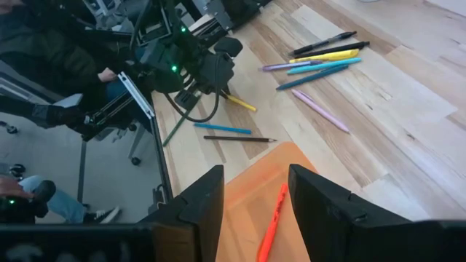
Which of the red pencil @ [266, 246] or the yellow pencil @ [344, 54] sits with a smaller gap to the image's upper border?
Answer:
the yellow pencil
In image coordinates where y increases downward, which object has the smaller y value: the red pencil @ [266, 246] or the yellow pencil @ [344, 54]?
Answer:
the yellow pencil
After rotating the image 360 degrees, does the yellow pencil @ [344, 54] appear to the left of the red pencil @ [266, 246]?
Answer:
no
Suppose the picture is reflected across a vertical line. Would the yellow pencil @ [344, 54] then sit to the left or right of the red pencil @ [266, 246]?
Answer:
left
